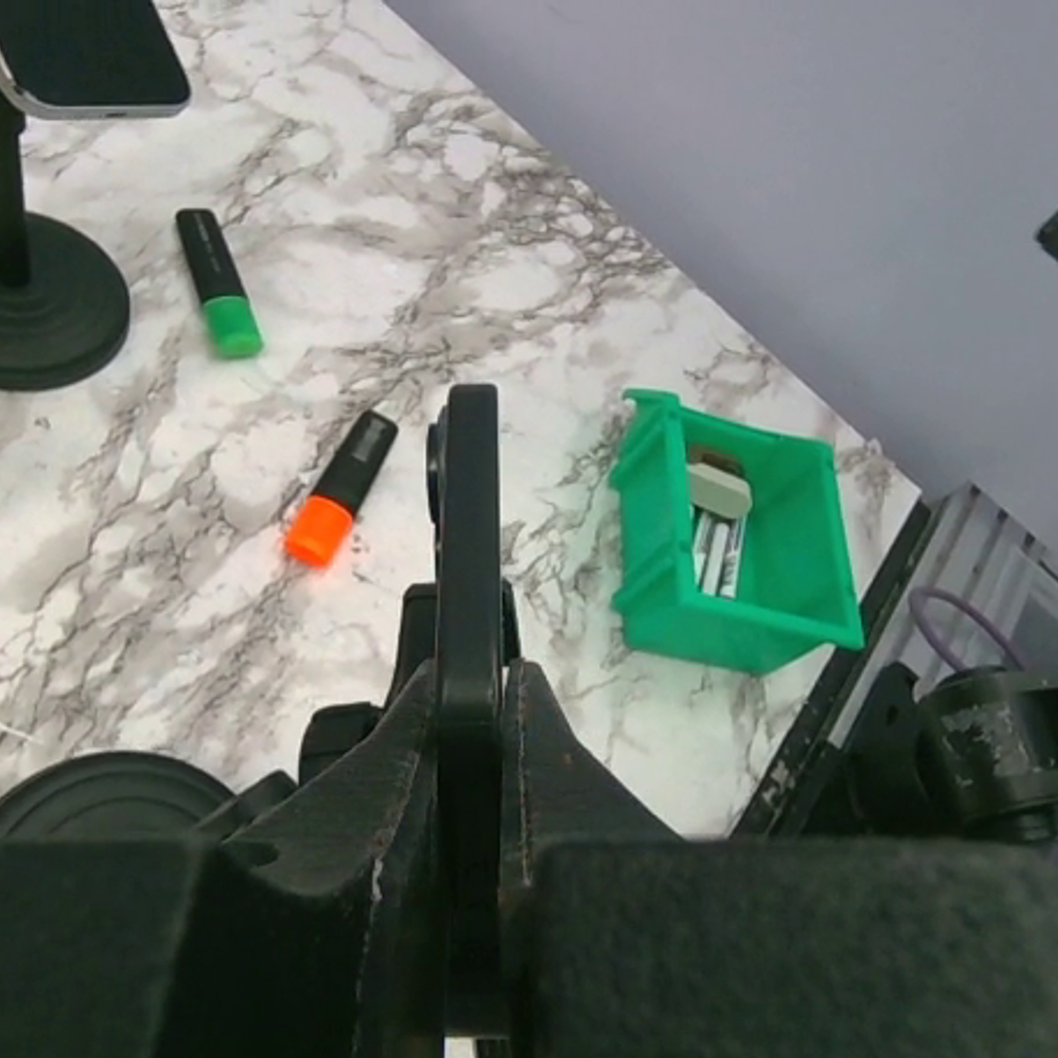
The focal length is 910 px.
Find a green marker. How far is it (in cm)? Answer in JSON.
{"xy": [211, 267], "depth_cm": 52.6}
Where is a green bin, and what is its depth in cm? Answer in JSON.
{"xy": [660, 614], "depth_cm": 49.9}
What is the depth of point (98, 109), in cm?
30.4
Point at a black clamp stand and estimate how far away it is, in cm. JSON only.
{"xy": [5, 299], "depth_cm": 45.8}
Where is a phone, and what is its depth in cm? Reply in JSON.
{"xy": [68, 59], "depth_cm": 29.7}
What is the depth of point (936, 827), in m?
0.487
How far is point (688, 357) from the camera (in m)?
0.681
